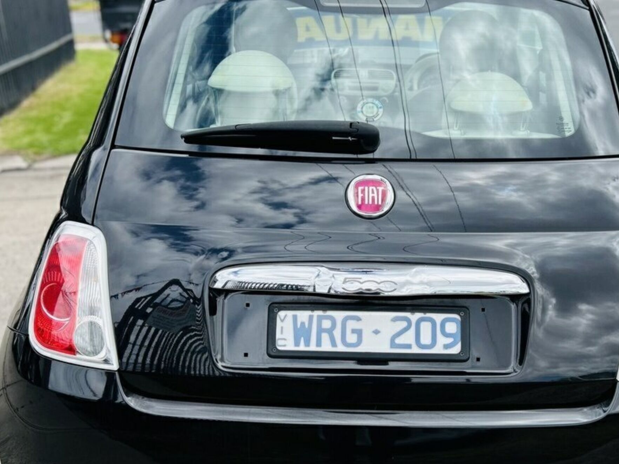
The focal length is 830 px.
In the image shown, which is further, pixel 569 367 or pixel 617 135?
pixel 617 135

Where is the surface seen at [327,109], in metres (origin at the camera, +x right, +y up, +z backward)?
(0.05, 0.31, -2.11)

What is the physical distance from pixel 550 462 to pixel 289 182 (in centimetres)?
84

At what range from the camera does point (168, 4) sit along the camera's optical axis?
7.65 feet

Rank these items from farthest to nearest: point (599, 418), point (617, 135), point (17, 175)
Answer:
point (17, 175) > point (617, 135) > point (599, 418)

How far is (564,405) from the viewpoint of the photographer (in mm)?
1718

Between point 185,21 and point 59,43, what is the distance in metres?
12.9

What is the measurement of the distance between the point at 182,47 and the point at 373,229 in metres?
0.79

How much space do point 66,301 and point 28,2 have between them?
11.2 meters

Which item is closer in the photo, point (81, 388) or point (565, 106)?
point (81, 388)

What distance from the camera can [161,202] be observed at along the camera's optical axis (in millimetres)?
1899

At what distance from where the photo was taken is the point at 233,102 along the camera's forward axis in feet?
7.06

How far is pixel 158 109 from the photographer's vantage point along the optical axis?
211 cm

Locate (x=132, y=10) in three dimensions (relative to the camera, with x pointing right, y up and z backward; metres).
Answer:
(-2.18, 2.74, -10.58)

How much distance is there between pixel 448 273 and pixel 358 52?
2.48 feet

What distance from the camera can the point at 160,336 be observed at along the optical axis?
1.78 meters

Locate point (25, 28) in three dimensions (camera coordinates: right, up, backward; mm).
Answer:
(-3819, 2738, -11590)

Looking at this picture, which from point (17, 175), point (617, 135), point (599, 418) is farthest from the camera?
point (17, 175)

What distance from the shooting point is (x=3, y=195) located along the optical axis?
22.0ft

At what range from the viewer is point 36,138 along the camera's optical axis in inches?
341

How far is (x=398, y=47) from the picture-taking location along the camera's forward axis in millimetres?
2241

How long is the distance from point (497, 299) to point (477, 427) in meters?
0.27

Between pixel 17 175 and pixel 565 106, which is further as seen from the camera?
pixel 17 175
